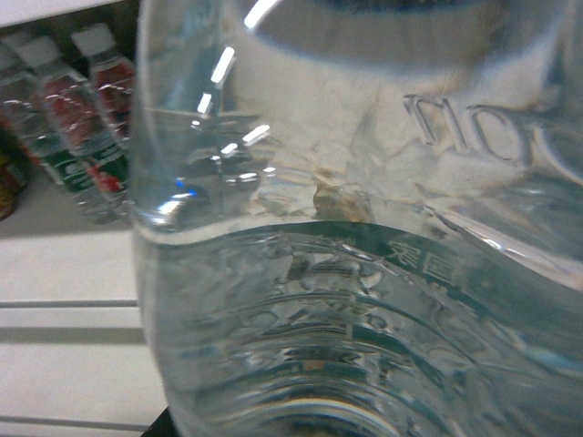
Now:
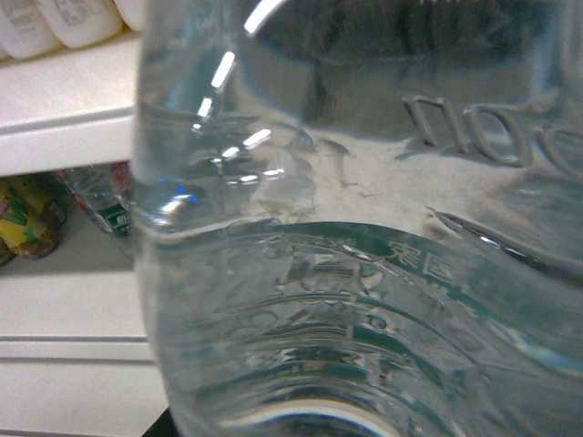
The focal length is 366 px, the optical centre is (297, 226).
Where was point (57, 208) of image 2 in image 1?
[16, 170]
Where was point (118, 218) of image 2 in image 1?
[70, 170]
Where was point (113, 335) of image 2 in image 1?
[66, 299]
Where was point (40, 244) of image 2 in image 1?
out of view
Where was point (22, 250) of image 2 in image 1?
out of view
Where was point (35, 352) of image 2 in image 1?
out of view
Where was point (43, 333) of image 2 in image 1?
out of view
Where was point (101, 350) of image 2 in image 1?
[54, 317]
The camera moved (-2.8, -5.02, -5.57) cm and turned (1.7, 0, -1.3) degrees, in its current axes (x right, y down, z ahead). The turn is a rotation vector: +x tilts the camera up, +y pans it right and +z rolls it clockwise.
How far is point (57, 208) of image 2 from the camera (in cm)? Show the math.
Same point in image 1: (16, 170)
Lens distortion: small
With the camera's turn undone = (16, 170) rotated by (-1.7, 0, 1.3) degrees = (18, 175)
Disparity in x = 18 - 57 = -39 px
Pixels from centre = 18 - 297 = -279 px
Depth = (focal length · move right - pixels from centre · move ahead) / disparity = (366 · (-2.8) - (-279) · (-5.57)) / (-39) = (-1024.8 - 1554.03) / (-39) = -2578.83 / (-39) = 66.1 cm
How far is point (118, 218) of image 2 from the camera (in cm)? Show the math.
Same point in image 1: (70, 170)
Lens distortion: small
With the camera's turn undone = (70, 170) rotated by (-1.7, 0, 1.3) degrees = (72, 176)
Disparity in x = 72 - 118 = -46 px
Pixels from centre = 72 - 297 = -225 px
Depth = (focal length · move right - pixels from centre · move ahead) / disparity = (366 · (-2.8) - (-225) · (-5.57)) / (-46) = (-1024.8 - 1253.25) / (-46) = -2278.05 / (-46) = 49.5 cm
